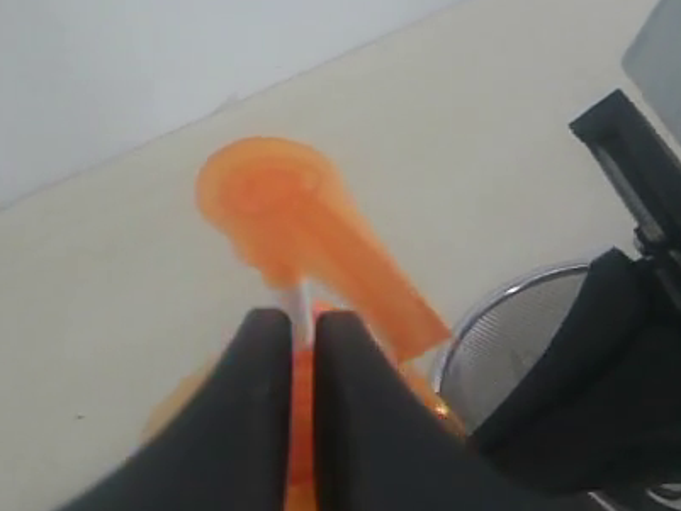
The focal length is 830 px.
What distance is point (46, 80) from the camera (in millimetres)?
583

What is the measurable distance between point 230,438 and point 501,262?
1.592 feet

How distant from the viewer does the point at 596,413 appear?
20.8cm

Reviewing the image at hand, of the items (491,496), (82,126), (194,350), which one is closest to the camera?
(491,496)

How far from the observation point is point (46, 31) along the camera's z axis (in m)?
0.562

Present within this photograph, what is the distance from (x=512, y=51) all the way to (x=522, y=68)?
0.102ft

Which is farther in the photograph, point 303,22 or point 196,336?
point 303,22

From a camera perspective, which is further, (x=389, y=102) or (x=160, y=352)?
(x=389, y=102)

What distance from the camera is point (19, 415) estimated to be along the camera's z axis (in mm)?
493

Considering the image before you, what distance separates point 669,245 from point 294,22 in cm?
53.7

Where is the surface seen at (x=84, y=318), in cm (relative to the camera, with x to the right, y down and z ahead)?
(-16.7, 4.1, 54.6)

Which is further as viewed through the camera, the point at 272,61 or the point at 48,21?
the point at 272,61

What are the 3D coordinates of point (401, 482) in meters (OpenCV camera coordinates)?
(0.006, 0.021, 0.079)

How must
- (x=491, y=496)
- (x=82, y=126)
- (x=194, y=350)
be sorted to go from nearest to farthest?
(x=491, y=496)
(x=194, y=350)
(x=82, y=126)

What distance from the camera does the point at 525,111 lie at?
0.681 meters

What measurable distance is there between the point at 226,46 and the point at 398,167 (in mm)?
174

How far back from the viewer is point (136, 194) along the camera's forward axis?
2.092 ft

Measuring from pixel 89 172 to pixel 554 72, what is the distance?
402 mm

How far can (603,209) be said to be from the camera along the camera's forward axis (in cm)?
58.8

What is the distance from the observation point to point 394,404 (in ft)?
0.318

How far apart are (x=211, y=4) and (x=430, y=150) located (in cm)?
20.6

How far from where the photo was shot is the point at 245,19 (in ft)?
2.181

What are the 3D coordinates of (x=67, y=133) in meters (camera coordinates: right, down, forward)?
(-0.206, -0.092, 0.619)
